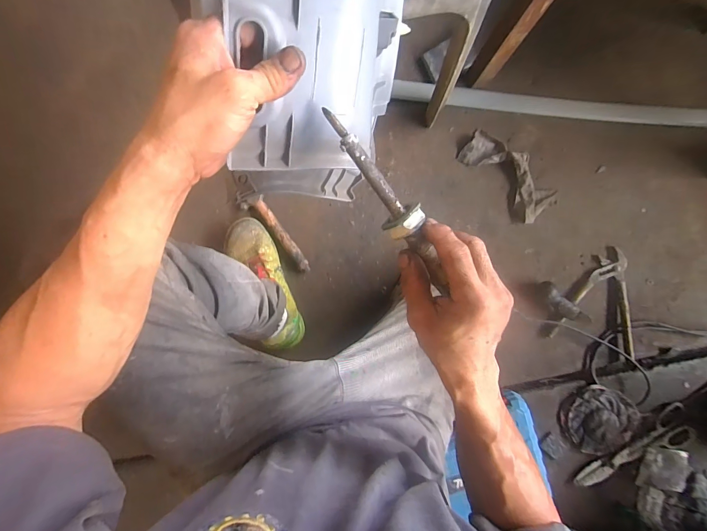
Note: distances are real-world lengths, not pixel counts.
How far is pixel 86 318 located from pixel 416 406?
433mm

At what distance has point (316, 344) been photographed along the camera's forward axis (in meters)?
0.770

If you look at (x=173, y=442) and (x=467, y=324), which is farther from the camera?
(x=173, y=442)

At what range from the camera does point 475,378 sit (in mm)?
299

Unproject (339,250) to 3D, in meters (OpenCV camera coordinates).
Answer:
(-0.029, -0.031, 0.774)

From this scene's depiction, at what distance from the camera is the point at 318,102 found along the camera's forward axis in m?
0.285

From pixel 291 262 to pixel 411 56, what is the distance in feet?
1.598

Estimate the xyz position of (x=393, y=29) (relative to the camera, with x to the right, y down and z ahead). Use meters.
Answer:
(0.035, -0.205, 0.318)

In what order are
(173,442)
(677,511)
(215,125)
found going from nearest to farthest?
1. (215,125)
2. (173,442)
3. (677,511)

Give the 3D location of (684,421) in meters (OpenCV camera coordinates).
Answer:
(0.707, 0.332, 0.780)

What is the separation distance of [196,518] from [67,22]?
37.77 inches

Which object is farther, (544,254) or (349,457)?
(544,254)

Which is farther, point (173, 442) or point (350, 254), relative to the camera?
point (350, 254)

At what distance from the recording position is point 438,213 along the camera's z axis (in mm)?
777

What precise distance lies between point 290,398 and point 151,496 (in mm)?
191

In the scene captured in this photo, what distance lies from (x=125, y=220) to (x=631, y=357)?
36.98 inches

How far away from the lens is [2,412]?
0.242 metres

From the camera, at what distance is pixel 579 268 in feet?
2.517

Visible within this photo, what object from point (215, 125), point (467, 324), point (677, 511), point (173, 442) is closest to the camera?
point (215, 125)

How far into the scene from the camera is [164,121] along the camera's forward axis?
22.2 cm

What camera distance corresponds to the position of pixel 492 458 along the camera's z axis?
0.332 meters

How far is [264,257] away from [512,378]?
1.960 ft

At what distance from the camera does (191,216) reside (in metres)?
0.726
